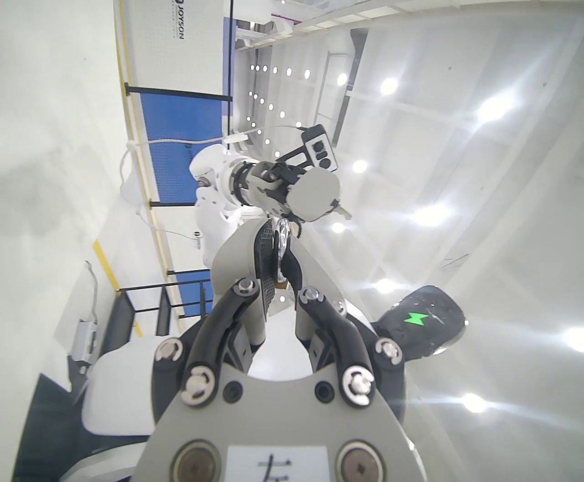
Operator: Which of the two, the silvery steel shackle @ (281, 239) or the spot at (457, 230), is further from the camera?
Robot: spot at (457, 230)
